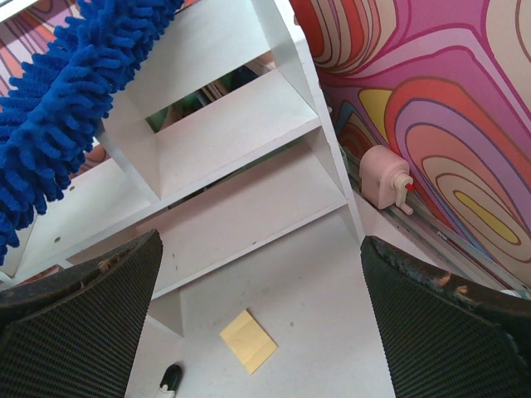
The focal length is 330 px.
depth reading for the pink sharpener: 48.9 cm
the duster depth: 22.7 cm
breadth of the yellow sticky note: 5.2 cm
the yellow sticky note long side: 7.4 cm
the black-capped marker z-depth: 45.9 cm
